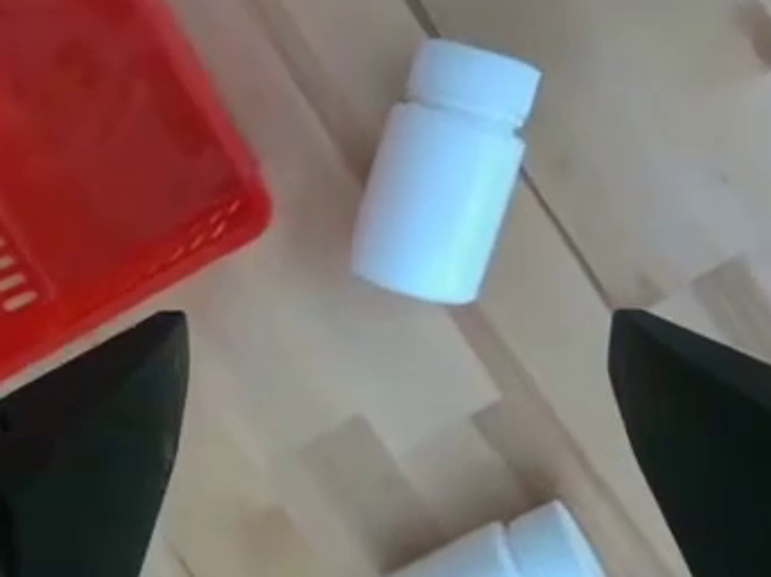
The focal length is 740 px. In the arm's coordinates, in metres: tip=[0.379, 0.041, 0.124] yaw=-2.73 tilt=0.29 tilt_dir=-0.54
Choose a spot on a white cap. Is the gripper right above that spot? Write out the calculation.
White cap: at (471, 80)
Going straight down, the gripper lands at: (447, 250)
Offset right in the image ≈ 0.005 m
Offset up in the image ≈ 0.046 m
Image right, in the arm's axes = (cos(yaw), sin(yaw)) = (cos(-2.73), sin(-2.73)) = (-0.916, -0.400)
Image up, in the arm's axes = (-sin(yaw), cos(yaw)) = (0.400, -0.916)
Move = offset right × image right + offset up × image up = 0.005 × (-0.916, -0.400) + 0.046 × (0.400, -0.916) = (0.014, -0.044) m
Goal = tip + move = (0.379, 0.041) + (0.014, -0.044) = (0.393, -0.003) m
Length of the move = √(0.014² + (-0.044)²) = 0.046 m
Lined up (within 0.02 m)? 0.046 ≥ 0.02, so no
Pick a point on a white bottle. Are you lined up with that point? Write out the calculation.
White bottle: at (451, 152)
Going straight down, the gripper lands at: (447, 250)
Offset right in the image ≈ 0.000 m
Offset up in the image ≈ 0.027 m
Image right, in the arm's axes = (cos(yaw), sin(yaw)) = (cos(-2.73), sin(-2.73)) = (-0.916, -0.400)
Image up, in the arm's axes = (-sin(yaw), cos(yaw)) = (0.400, -0.916)
Move = offset right × image right + offset up × image up = 0.000 × (-0.916, -0.400) + 0.027 × (0.400, -0.916) = (0.011, -0.025) m
Goal = tip + move = (0.379, 0.041) + (0.011, -0.025) = (0.390, 0.016) m
Length of the move = √(0.011² + (-0.025)²) = 0.027 m
Lined up (within 0.02 m)? 0.027 ≥ 0.02, so no
